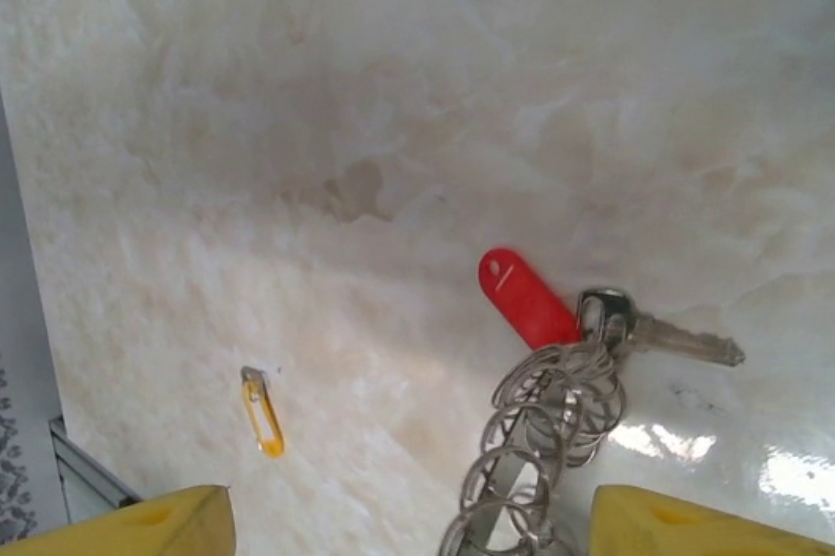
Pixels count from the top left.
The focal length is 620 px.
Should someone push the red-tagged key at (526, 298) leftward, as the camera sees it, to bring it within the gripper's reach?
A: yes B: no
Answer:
A
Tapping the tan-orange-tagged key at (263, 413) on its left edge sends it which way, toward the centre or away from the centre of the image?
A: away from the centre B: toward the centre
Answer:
B
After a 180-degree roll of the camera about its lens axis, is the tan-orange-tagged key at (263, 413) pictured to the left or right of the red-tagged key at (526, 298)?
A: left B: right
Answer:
B
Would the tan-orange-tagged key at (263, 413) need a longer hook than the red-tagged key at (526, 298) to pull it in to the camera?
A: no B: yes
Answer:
B
